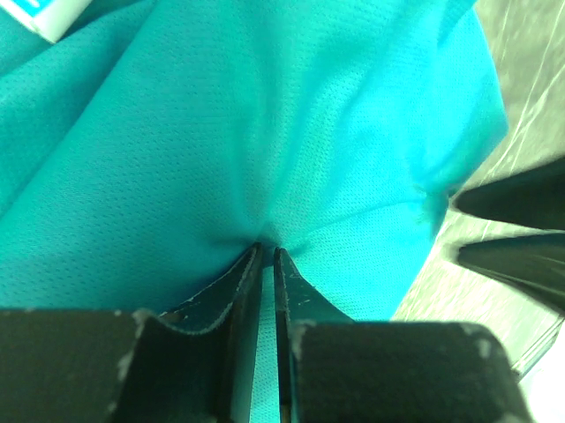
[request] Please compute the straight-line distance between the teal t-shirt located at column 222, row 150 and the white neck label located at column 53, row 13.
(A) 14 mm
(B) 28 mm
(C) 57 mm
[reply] (C)
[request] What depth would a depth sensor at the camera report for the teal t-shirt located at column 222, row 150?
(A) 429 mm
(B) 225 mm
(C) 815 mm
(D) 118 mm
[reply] (D)
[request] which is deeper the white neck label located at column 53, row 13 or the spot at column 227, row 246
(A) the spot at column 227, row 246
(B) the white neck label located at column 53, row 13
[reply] (A)
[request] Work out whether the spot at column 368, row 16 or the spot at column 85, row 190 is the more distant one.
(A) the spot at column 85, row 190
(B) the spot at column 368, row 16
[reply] (B)
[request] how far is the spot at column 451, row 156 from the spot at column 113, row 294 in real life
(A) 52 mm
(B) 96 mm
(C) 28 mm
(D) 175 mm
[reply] (D)
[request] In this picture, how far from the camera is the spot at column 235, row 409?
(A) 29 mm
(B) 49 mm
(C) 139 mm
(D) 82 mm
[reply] (D)
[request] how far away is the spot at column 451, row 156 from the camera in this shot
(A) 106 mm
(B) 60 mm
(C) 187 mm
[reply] (C)
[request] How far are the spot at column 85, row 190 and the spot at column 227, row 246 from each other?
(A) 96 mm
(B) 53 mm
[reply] (B)
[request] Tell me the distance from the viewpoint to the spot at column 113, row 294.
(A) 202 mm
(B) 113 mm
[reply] (B)
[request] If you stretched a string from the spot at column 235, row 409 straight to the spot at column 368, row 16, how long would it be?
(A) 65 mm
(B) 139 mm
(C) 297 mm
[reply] (B)
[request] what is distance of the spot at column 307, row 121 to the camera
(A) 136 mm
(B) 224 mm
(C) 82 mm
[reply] (A)
